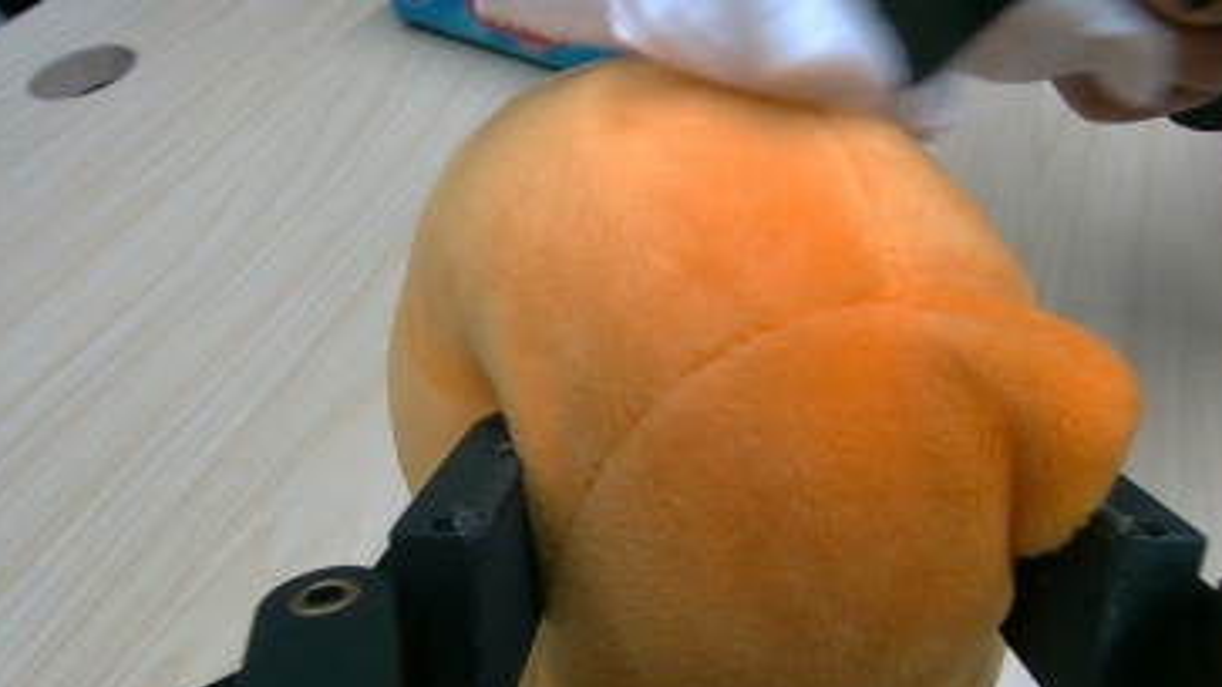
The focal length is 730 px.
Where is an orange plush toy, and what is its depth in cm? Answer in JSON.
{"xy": [715, 284], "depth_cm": 7.3}
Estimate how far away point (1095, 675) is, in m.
0.074
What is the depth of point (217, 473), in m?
0.220
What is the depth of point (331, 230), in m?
0.280
